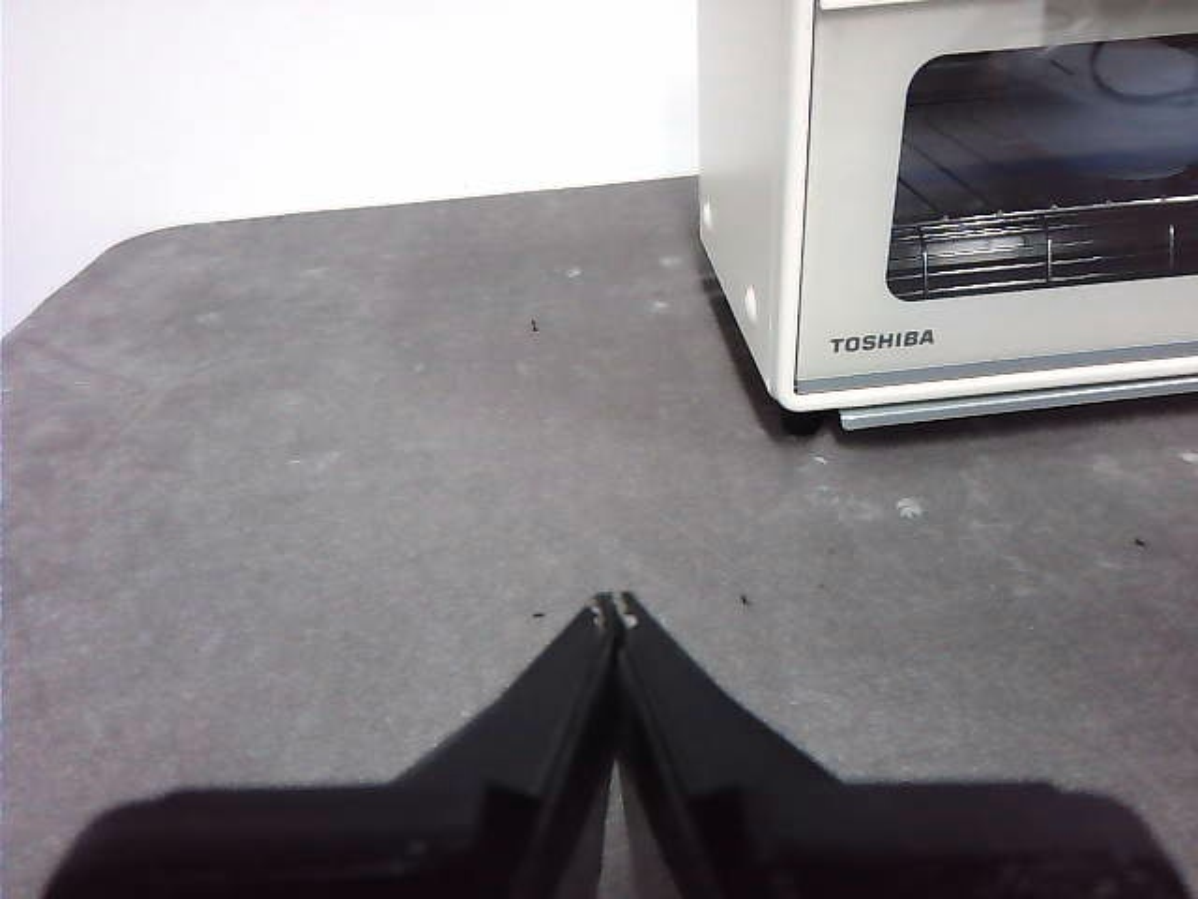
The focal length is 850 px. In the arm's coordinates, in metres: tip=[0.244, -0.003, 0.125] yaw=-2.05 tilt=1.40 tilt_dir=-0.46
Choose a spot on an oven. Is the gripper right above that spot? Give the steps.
Oven: at (852, 225)
Going straight down, the gripper lands: below the image
Gap right in the image ≈ 0.086 m
Gap up in the image ≈ 0.218 m
Image right, in the arm's axes = (cos(yaw), sin(yaw)) = (cos(-2.05), sin(-2.05)) = (-0.461, -0.887)
Image up, in the arm's axes = (-sin(yaw), cos(yaw)) = (0.887, -0.461)
Move = gap right × image right + gap up × image up = 0.086 × (-0.461, -0.887) + 0.218 × (0.887, -0.461) = (0.154, -0.177) m
Goal = tip + move = (0.244, -0.003) + (0.154, -0.177) = (0.398, -0.180) m
Length of the move = √(0.154² + (-0.177)²) = 0.235 m
Lined up (within 0.02 m)? 0.235 ≥ 0.02, so no
